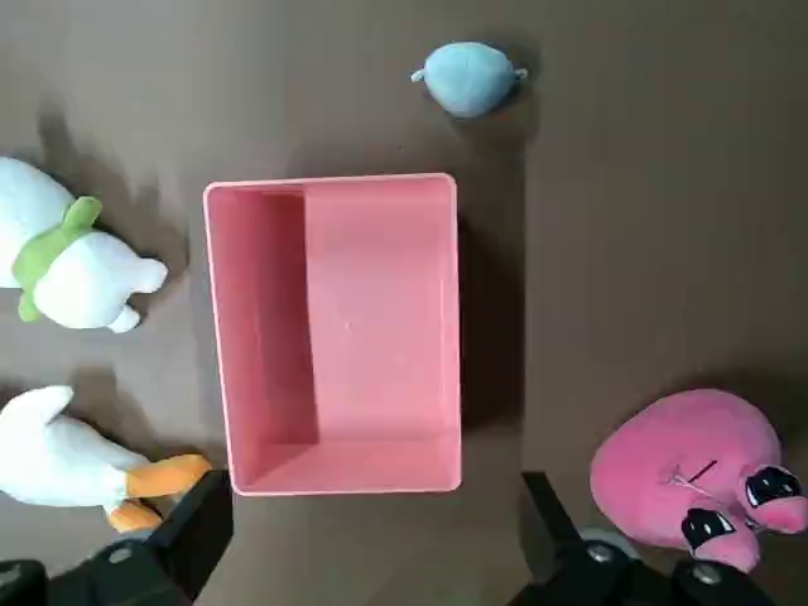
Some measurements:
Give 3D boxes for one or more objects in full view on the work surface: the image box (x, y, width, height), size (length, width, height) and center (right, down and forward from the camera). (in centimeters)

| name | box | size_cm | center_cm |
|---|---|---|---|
| small blue plush toy | [412, 42, 116, 77] | [8.5, 7.9, 6.2] | [6.7, -23.3, 50.8] |
| pink plastic box | [205, 174, 256, 321] | [32.3, 24.7, 9.2] | [-6.6, 3.2, 53.7] |

